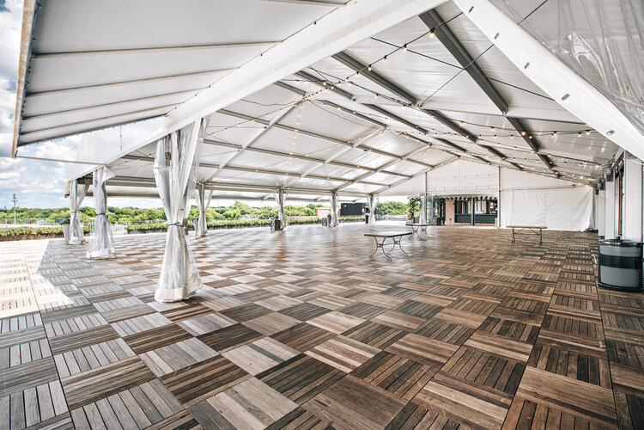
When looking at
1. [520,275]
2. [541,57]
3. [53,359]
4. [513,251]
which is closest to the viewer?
[541,57]

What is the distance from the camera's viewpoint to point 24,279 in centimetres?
498

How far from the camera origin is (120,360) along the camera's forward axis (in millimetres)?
2178

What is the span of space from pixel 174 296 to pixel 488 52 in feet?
16.3

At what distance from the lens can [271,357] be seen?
7.16ft

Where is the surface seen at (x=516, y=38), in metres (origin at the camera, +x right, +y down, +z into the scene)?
(1.00, -0.91, 1.44)

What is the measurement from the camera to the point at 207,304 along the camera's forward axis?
3.50m

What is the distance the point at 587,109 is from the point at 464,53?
2.96 meters

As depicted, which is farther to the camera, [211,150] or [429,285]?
[211,150]

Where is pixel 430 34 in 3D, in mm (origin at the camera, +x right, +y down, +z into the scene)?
(1314, -2176, 3369)

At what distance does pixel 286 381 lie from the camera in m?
1.86

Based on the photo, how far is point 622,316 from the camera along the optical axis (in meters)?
2.92

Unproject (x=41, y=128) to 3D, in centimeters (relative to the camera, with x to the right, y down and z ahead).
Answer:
(-347, -107, 345)

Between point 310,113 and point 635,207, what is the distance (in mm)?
7974

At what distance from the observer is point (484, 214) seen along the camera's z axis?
20.4 meters

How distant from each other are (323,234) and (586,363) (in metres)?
11.6

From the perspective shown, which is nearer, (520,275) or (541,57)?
(541,57)

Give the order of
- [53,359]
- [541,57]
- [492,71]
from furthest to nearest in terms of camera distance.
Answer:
[492,71]
[53,359]
[541,57]

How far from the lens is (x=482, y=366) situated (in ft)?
6.60

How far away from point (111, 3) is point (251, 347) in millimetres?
2459

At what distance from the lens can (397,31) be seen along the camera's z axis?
348 centimetres

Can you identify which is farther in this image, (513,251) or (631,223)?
(513,251)

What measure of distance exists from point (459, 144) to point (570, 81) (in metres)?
11.4
